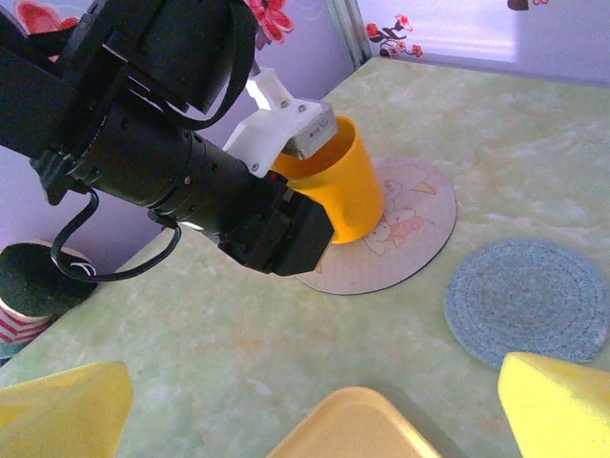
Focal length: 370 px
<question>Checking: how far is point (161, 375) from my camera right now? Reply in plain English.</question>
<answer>It's roughly 35.8 cm from the lens.</answer>
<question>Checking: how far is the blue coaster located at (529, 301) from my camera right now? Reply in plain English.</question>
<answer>It's roughly 26.0 cm from the lens.</answer>
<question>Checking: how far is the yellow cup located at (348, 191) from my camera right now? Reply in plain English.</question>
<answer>It's roughly 31.2 cm from the lens.</answer>
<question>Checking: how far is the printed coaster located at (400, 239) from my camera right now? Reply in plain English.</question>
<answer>It's roughly 34.4 cm from the lens.</answer>
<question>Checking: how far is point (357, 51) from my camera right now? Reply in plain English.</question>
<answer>It's roughly 63.5 cm from the lens.</answer>
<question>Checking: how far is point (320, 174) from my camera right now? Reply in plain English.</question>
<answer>It's roughly 29.2 cm from the lens.</answer>
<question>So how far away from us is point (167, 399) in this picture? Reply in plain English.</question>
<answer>33.9 cm from the camera.</answer>
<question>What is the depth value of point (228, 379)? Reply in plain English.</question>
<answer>Point (228, 379) sits about 32.6 cm away.</answer>
